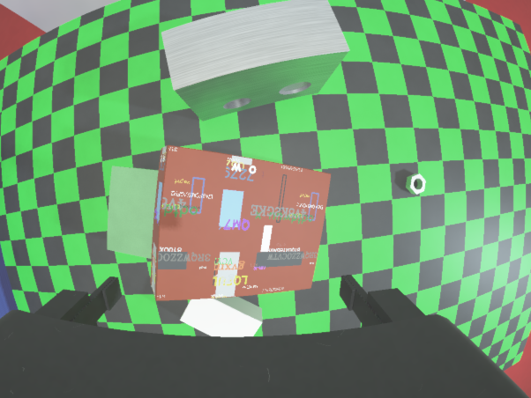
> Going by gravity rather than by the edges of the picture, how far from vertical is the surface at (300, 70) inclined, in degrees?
0
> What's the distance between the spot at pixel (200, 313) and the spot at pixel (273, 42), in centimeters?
23.6
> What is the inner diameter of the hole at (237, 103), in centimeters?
2.5
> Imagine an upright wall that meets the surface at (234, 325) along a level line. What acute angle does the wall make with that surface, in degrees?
90
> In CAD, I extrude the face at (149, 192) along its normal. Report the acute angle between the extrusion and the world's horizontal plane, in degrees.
90
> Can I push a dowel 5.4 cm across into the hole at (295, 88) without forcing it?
no
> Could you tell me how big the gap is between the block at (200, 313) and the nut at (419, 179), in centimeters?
20.2
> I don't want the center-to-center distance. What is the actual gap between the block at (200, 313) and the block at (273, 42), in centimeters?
15.9
